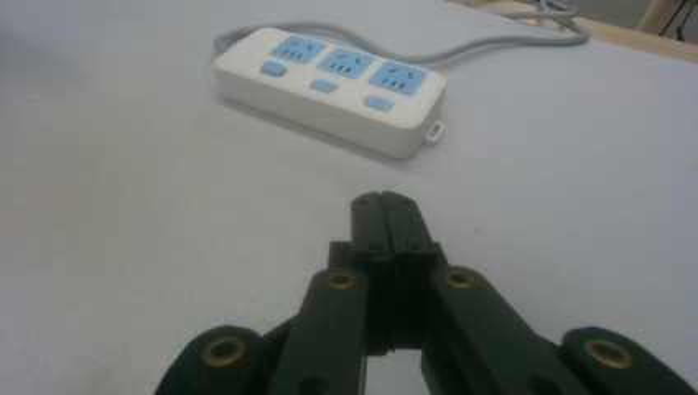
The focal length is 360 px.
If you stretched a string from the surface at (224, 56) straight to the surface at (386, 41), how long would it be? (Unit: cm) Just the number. 15.3
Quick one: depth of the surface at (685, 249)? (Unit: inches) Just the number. 7.9
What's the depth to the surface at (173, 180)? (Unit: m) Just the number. 0.231
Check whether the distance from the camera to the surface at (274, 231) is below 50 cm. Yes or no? Yes
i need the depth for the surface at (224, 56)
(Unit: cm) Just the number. 27.2
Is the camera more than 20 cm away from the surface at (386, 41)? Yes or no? Yes
